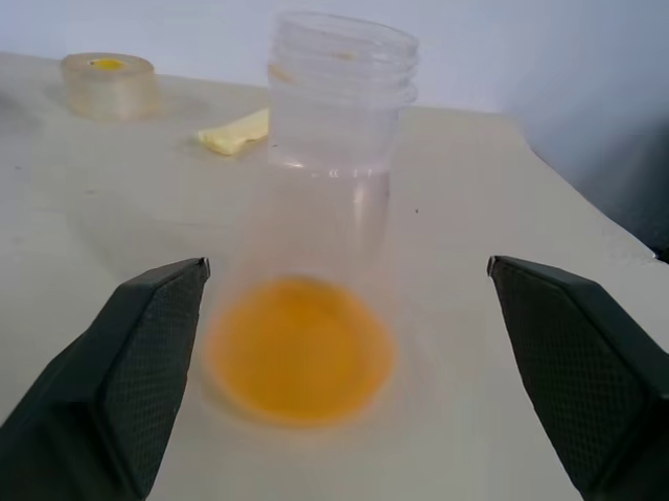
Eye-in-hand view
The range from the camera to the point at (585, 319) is 6.7 centimetres.
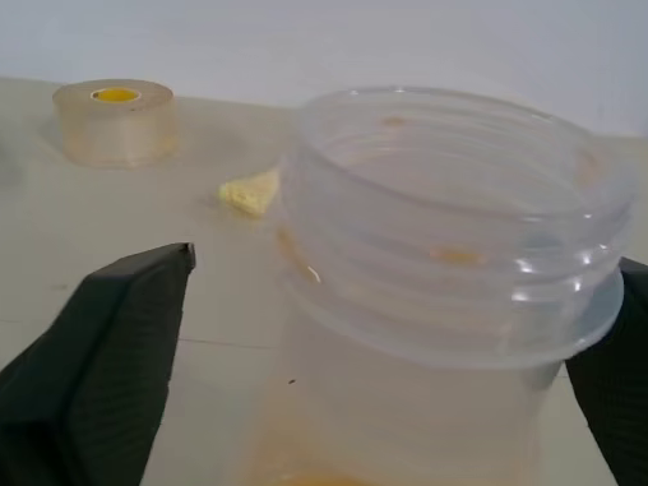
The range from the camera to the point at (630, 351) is 7.2 centimetres.
